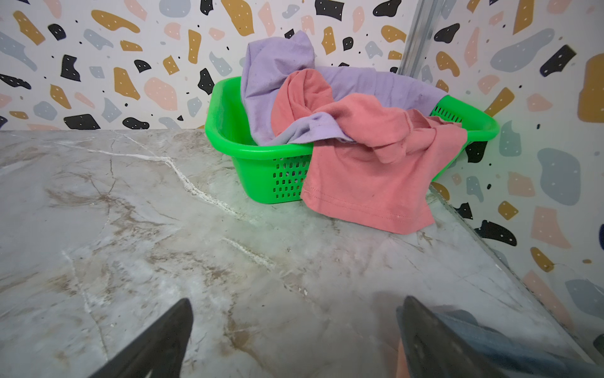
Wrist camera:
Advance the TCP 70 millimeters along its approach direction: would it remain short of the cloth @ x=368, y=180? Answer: yes
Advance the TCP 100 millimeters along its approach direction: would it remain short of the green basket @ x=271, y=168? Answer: yes
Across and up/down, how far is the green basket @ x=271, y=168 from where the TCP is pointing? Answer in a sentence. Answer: Getting the TCP in line with the green basket @ x=271, y=168 takes 25 millimeters left and 3 millimeters up.
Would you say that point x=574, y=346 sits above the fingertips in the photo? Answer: No.
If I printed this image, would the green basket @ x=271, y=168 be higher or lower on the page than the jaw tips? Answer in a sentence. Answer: The green basket @ x=271, y=168 is higher in the image.
